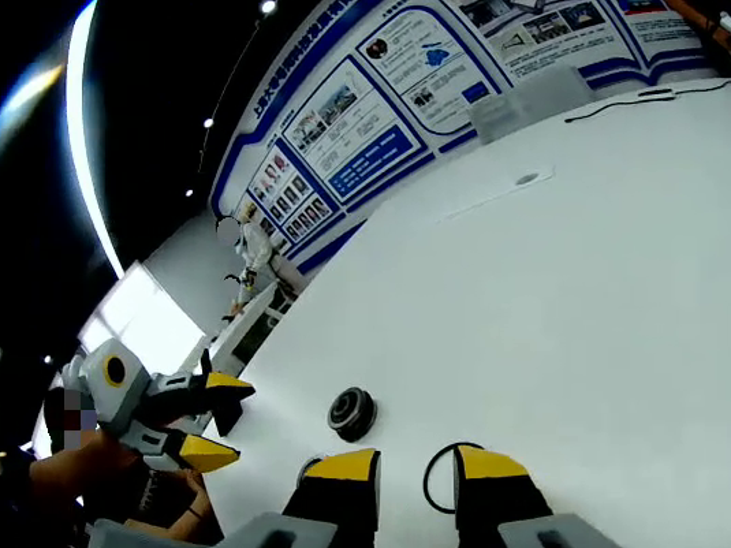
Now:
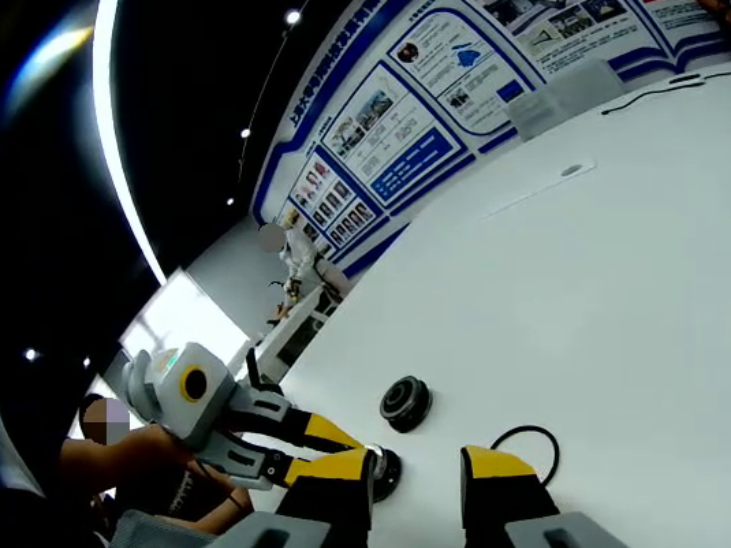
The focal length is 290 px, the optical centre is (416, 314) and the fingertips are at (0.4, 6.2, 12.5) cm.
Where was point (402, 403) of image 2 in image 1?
[348, 414]
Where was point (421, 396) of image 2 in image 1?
[366, 407]
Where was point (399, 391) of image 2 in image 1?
[345, 402]
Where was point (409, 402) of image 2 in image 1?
[354, 413]
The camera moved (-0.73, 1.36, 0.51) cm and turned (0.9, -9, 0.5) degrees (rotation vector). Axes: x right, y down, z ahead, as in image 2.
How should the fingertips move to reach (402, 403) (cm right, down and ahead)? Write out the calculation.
Same point in image 1: (348, 414)
Lens distortion: too large to triangulate
Estimated depth ≈ 20.9 cm
Right of the camera ≈ -1.1 cm
Down from the camera ≈ 6.7 cm
From the fingertips = (right, down, depth) - fingertips = (-1.1, 6.7, 20.9) - (0.4, 6.2, 12.5) = (-1.5, 0.5, 8.4) cm
Between the fingers? no
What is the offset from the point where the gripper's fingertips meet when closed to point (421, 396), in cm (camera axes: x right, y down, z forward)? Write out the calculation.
Same point in image 1: (366, 407)
Lens distortion: too large to triangulate
Estimated depth ≈ 21.0 cm
Right of the camera ≈ 0.3 cm
Down from the camera ≈ 6.2 cm
From the fingertips = (right, down, depth) - fingertips = (0.3, 6.2, 21.0) - (0.4, 6.2, 12.5) = (-0.1, 0.0, 8.5) cm
Between the fingers? no
